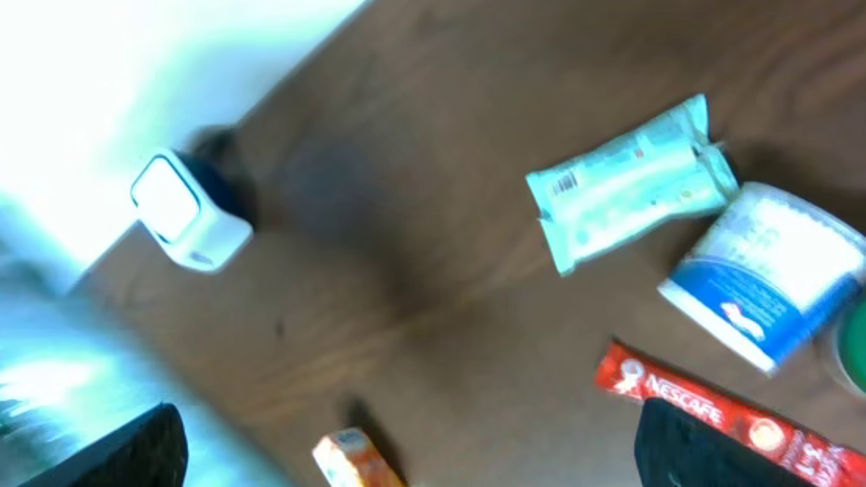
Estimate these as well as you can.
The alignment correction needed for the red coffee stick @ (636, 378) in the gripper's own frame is 165 mm right and 154 mm down.
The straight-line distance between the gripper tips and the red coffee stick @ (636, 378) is 315 mm.
